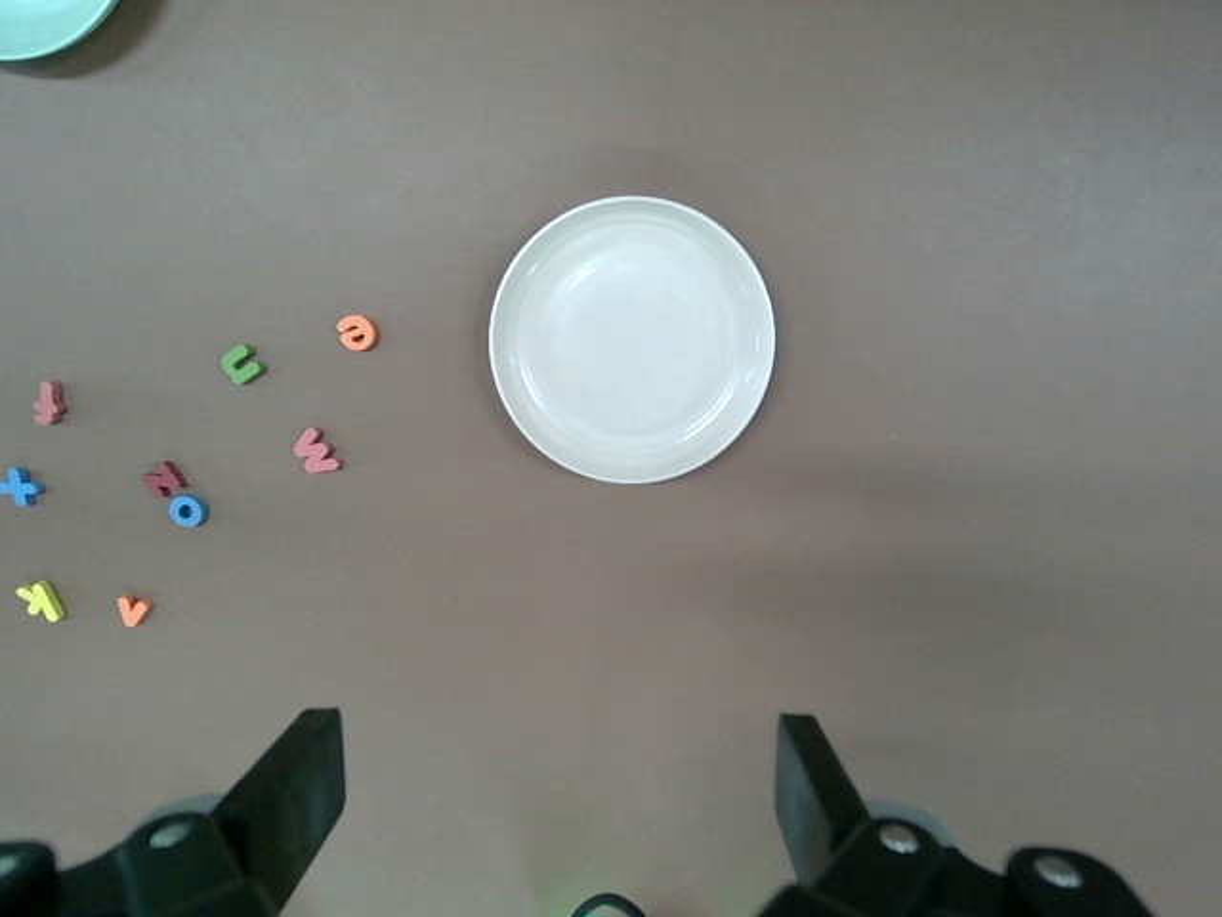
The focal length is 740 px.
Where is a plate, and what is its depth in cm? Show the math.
Pixel: (631, 335)
Edge pixels: (489, 340), (774, 340)
Size in pixels = 774 - 489 = 285 px
Actual size ≈ 19.8 cm
Distance = focal length × actual size / size in pixels = 740 × 19.8 / 285 = 51.4 cm
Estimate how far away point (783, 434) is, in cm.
55.2
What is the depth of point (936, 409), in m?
0.545
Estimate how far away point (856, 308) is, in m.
0.530
